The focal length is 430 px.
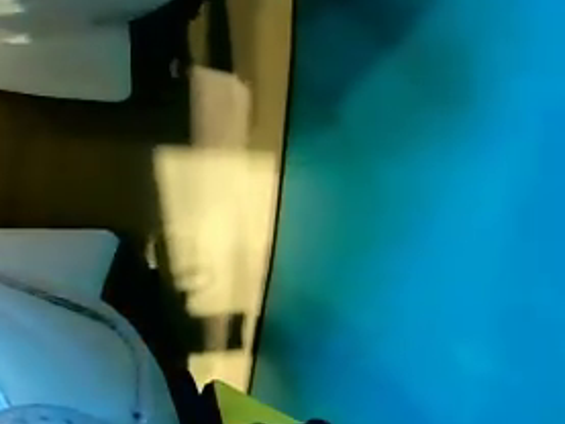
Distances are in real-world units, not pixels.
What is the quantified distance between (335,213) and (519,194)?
0.068 m

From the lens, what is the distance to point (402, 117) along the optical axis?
113 mm

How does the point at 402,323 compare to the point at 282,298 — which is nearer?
the point at 402,323

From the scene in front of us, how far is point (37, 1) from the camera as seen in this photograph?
0.078 meters

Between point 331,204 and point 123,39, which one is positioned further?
point 331,204

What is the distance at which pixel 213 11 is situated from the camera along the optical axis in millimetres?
158

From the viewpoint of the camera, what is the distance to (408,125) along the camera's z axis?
110 mm

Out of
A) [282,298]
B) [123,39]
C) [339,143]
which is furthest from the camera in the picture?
[282,298]

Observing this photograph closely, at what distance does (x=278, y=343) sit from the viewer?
0.524 feet

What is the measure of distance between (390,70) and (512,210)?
57mm

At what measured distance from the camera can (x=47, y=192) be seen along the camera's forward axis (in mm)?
135

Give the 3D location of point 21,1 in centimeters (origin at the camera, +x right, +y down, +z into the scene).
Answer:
(-5.5, -4.9, 7.5)

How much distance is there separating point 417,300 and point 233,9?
130 millimetres

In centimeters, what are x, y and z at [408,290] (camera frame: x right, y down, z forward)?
(3.2, 1.9, 10.4)

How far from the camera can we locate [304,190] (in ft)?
0.515

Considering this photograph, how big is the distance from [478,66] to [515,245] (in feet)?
0.132

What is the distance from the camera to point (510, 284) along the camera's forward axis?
0.077 m

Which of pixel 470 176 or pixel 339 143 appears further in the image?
pixel 339 143

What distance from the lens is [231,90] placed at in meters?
0.163

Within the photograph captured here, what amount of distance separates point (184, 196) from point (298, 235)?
44 millimetres

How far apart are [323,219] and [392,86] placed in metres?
0.050

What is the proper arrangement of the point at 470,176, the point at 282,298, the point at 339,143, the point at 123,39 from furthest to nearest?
the point at 282,298 → the point at 339,143 → the point at 123,39 → the point at 470,176

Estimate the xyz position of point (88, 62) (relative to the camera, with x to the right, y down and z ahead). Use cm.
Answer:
(-5.7, -4.7, 11.7)
